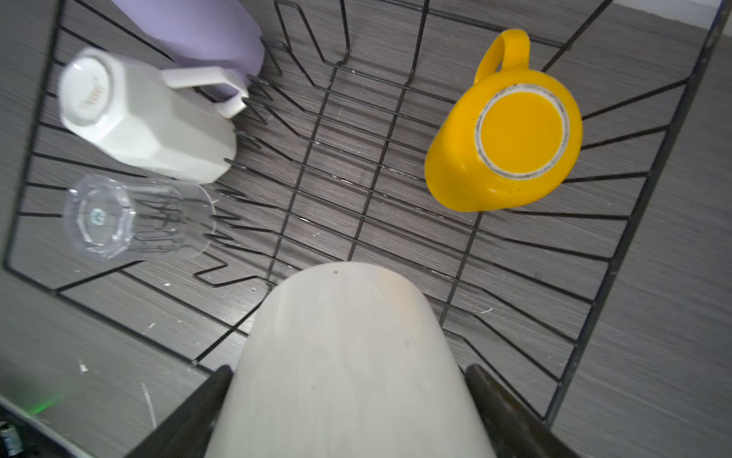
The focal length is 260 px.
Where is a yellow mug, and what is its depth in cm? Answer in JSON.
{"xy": [504, 148], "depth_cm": 15.1}
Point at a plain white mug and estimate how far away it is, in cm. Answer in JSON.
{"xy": [130, 107], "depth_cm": 17.4}
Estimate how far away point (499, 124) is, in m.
0.151
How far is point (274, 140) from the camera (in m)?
0.289
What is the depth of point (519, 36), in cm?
16.7
